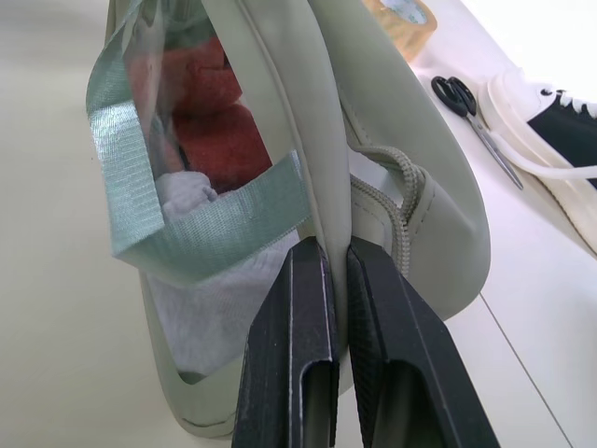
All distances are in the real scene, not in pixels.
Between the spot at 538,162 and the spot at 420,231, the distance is 37.5 cm.
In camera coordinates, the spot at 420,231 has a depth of 10.4 cm.
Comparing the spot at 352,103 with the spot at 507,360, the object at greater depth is the spot at 507,360.
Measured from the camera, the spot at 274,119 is 9.4 cm away.
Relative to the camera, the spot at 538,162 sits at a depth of 39.3 cm.
